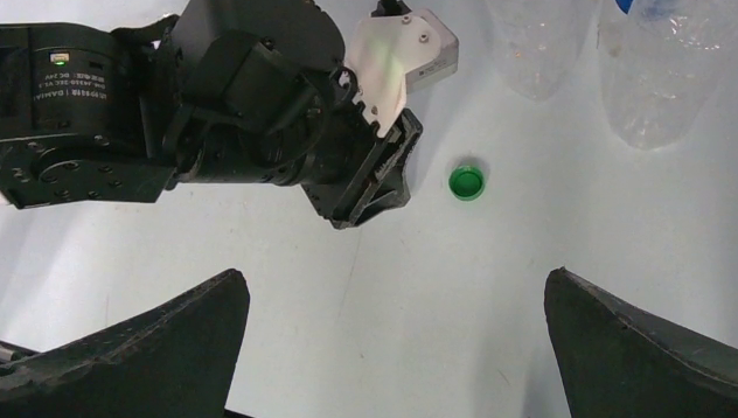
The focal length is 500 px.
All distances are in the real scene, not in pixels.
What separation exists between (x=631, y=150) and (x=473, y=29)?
189mm

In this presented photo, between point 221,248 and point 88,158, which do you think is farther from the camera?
point 221,248

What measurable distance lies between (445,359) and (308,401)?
12.3 cm

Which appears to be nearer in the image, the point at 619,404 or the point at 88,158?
the point at 619,404

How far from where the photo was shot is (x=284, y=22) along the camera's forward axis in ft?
0.756

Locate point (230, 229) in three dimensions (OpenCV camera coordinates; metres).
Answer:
(-0.136, 0.020, 0.505)

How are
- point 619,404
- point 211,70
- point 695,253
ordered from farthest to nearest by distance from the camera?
point 695,253
point 211,70
point 619,404

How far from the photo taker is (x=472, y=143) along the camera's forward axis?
17.66 inches

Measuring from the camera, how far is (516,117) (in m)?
0.443

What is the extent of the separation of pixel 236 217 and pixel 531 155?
0.945ft

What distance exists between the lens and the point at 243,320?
0.146 m

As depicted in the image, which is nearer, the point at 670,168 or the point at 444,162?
the point at 670,168

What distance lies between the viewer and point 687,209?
374 mm

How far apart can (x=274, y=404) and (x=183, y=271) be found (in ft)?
0.540

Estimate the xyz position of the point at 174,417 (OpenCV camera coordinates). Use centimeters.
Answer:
(-3.9, 4.2, 10.3)

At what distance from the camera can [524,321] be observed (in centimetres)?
38.9

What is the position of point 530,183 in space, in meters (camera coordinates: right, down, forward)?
(0.137, -0.021, 0.420)

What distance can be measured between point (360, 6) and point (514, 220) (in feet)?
0.944

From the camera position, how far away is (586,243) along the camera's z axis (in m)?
0.391

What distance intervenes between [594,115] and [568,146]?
0.036 metres

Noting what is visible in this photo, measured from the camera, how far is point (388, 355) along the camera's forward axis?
417mm

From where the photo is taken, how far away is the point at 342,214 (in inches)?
14.20

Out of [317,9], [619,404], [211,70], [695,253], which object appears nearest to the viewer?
[619,404]
